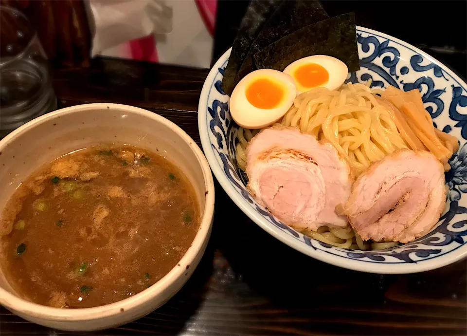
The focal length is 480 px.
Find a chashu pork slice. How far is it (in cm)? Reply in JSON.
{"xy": [398, 197], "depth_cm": 35.4}
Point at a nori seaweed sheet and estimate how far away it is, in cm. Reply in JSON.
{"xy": [314, 44], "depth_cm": 40.7}
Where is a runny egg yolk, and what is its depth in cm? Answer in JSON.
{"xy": [311, 75], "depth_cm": 40.7}
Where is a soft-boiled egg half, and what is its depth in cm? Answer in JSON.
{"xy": [262, 98], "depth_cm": 38.1}
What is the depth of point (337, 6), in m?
0.516
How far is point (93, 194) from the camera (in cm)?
33.1
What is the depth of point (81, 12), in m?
0.433
